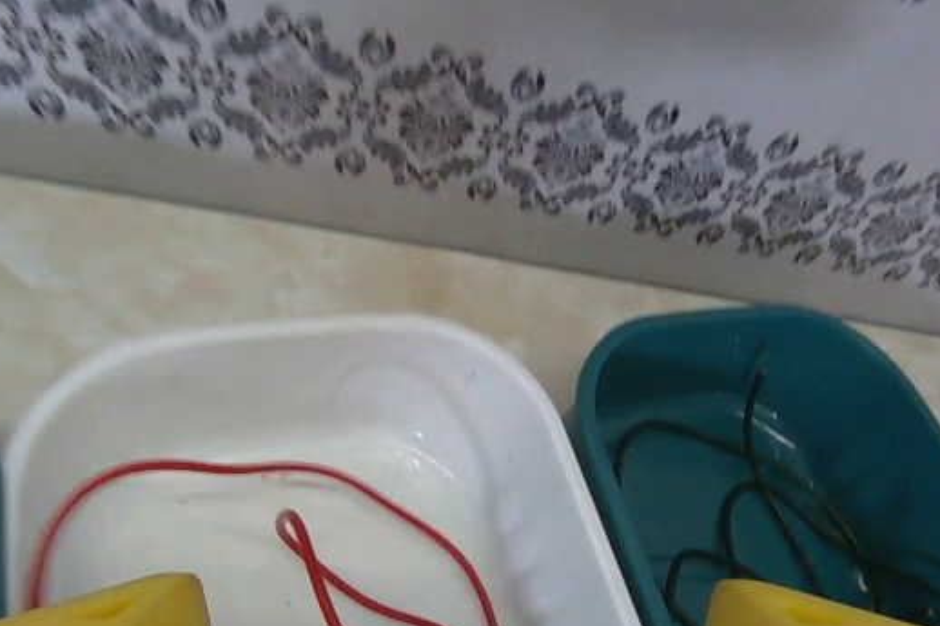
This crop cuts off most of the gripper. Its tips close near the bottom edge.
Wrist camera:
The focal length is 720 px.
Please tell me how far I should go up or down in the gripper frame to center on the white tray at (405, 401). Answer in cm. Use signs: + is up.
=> -6.1
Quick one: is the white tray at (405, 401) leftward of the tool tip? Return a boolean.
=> True
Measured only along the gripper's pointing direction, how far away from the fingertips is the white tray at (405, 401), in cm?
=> 16.2
